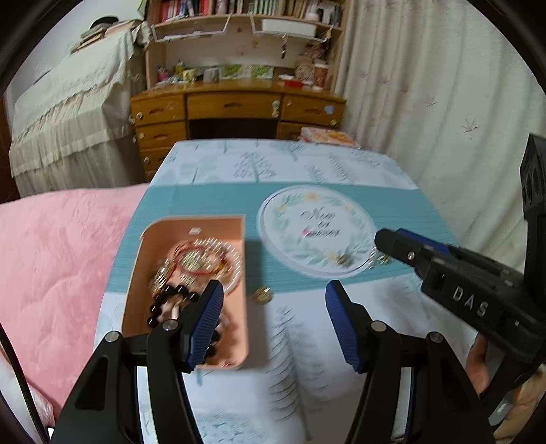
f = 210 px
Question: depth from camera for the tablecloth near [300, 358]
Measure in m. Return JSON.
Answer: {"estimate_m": 0.19}

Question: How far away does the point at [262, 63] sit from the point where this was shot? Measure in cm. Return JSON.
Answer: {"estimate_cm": 112}

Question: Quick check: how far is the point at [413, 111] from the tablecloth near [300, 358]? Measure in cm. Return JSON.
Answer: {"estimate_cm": 77}

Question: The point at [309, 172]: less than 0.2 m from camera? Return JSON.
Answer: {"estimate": false}

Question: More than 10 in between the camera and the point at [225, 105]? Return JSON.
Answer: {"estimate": true}

